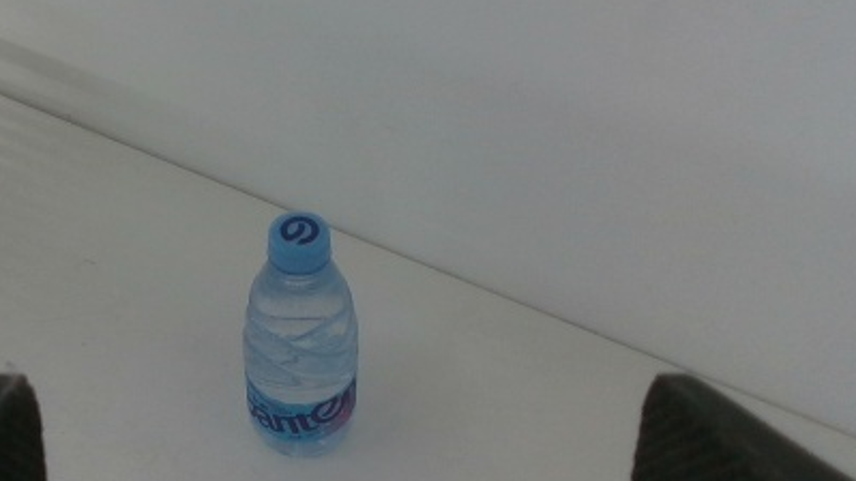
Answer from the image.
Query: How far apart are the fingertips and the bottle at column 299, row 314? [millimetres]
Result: 381 millimetres
